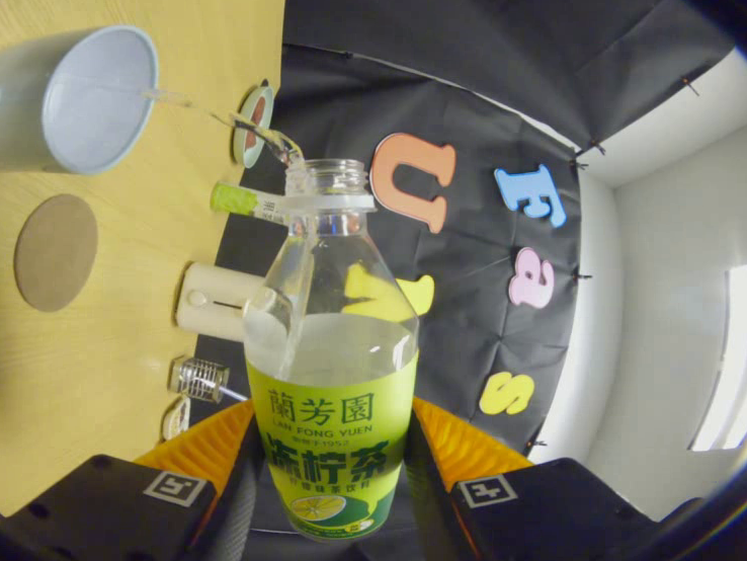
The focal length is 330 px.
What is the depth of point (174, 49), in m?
0.229
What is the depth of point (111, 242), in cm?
26.7
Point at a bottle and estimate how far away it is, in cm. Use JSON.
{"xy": [332, 326], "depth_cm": 9.5}
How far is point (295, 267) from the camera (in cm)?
10.3
